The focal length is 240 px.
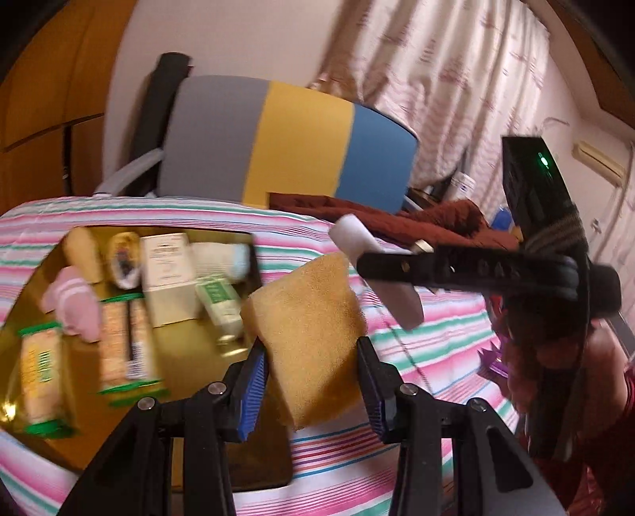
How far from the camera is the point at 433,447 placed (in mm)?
47

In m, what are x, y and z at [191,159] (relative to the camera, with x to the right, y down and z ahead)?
(-0.477, -0.464, 0.801)

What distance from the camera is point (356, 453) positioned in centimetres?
16.4

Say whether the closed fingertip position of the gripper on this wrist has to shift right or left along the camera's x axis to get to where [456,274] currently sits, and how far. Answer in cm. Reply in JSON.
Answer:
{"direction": "right", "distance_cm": 7.0}

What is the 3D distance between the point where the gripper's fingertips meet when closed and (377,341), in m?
0.175

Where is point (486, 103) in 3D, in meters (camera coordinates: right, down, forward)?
(1.030, -1.028, 0.878)

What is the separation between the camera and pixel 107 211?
33.2 centimetres

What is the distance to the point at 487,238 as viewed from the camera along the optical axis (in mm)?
512

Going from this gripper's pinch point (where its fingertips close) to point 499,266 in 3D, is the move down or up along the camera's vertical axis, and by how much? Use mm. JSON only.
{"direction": "up", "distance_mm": 40}

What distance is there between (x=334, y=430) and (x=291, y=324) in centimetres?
13.1

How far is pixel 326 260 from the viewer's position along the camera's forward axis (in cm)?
13.4

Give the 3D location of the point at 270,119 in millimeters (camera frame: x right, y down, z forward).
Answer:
(-165, -619, 805)

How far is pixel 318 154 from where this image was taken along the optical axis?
91.4 centimetres

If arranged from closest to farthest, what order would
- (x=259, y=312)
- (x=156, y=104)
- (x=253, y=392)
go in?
(x=253, y=392)
(x=259, y=312)
(x=156, y=104)

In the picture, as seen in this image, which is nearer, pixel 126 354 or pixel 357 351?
pixel 357 351

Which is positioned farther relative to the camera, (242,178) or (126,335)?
(242,178)

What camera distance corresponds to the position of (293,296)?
12.0 cm

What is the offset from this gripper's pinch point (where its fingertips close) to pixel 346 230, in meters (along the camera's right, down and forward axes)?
(0.026, -0.070, 0.047)

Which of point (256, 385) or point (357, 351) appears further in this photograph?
point (357, 351)

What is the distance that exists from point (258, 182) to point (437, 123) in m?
1.022

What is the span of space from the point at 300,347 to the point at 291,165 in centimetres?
93.8

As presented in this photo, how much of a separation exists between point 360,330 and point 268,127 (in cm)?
94.7

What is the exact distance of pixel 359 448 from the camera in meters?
0.169

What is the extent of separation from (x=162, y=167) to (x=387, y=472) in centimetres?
110.3

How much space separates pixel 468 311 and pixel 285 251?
1.251ft

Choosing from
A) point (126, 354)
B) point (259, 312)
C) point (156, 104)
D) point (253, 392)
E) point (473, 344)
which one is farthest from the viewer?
point (156, 104)

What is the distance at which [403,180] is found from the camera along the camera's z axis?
1.067m
